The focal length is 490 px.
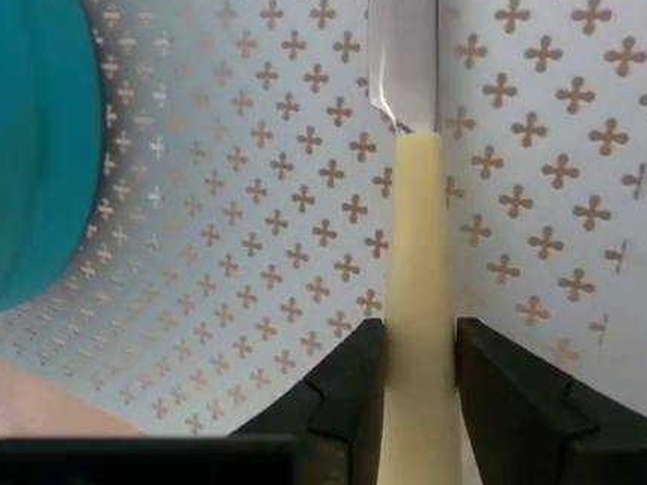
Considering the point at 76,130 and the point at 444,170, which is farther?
the point at 76,130

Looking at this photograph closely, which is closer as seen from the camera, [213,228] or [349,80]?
[349,80]

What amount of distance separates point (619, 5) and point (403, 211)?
5.9 cm

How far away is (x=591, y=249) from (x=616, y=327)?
0.02 m

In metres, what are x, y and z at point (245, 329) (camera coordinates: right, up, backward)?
(-0.023, -0.026, -0.149)

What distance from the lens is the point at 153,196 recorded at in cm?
16.1

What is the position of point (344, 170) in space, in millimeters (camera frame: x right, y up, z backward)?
(6, 18, -127)

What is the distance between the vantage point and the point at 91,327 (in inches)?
7.32

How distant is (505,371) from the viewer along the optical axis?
2.89 inches

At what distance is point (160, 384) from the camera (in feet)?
0.56

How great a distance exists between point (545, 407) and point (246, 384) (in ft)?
0.35

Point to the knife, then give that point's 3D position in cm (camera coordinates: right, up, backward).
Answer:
(404, 160), at (1.8, 1.7, -10.3)

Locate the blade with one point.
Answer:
(398, 41)

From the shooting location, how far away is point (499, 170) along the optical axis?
0.10 meters

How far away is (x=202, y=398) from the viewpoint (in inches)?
6.36

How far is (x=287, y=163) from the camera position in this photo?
0.444ft

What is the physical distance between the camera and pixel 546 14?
95mm

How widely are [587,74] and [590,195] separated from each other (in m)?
0.02

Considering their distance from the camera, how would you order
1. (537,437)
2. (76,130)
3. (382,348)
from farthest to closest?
1. (76,130)
2. (382,348)
3. (537,437)
